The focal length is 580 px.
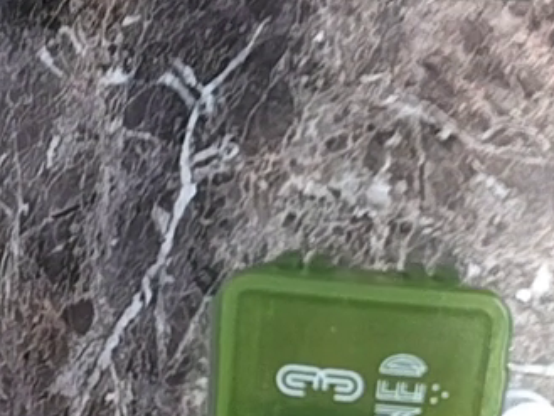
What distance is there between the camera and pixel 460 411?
0.235ft

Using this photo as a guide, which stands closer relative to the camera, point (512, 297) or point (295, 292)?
point (295, 292)

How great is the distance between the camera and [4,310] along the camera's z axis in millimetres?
259

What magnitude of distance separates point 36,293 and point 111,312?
0.041 meters

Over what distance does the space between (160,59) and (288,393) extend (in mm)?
222

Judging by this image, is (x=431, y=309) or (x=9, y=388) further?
(x=9, y=388)

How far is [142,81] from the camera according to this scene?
267mm

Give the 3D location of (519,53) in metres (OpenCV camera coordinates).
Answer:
(0.111, -0.072, 0.244)

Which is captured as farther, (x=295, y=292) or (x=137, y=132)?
(x=137, y=132)

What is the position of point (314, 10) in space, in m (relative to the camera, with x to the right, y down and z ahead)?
(0.017, -0.093, 0.261)

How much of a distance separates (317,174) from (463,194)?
64 mm

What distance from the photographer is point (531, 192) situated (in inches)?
9.20

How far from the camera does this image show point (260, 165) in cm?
25.2

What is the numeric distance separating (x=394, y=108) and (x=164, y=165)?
0.348 feet

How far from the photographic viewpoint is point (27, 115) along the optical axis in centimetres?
27.4

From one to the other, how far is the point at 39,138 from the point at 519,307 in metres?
0.237

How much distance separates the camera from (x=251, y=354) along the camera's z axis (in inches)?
3.01

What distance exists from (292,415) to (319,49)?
20.9 cm

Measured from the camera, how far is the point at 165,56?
268 millimetres

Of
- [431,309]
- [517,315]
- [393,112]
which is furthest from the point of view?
[393,112]

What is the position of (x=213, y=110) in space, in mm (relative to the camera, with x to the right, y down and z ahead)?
(-29, -44, 260)

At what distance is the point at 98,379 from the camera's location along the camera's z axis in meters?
0.247

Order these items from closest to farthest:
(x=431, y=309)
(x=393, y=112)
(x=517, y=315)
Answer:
(x=431, y=309)
(x=517, y=315)
(x=393, y=112)
